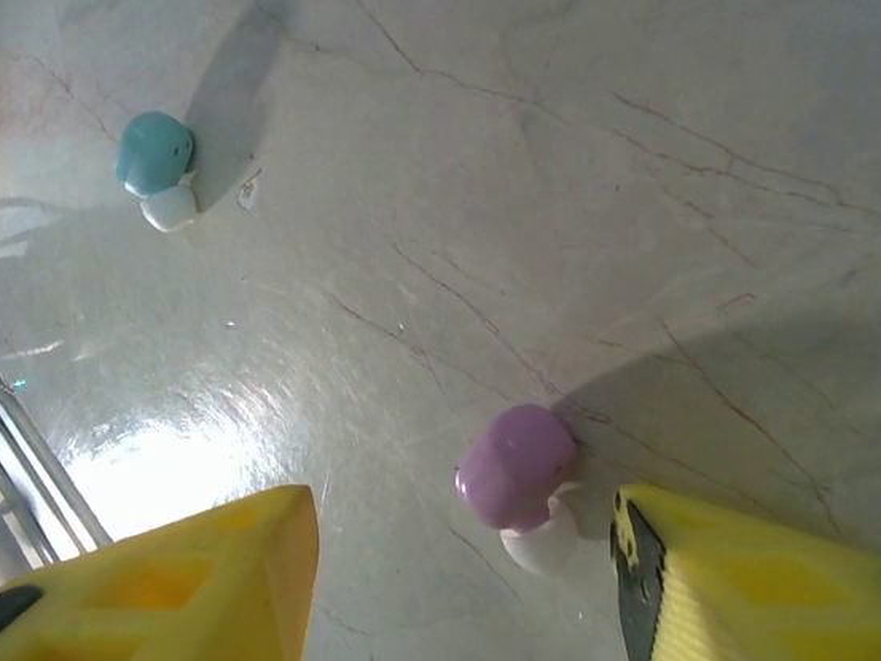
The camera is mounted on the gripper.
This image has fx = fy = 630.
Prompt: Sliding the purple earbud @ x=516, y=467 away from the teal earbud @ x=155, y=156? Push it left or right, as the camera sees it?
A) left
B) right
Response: B)

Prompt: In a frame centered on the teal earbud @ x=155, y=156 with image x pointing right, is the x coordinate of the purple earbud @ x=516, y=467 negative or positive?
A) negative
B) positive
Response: B)

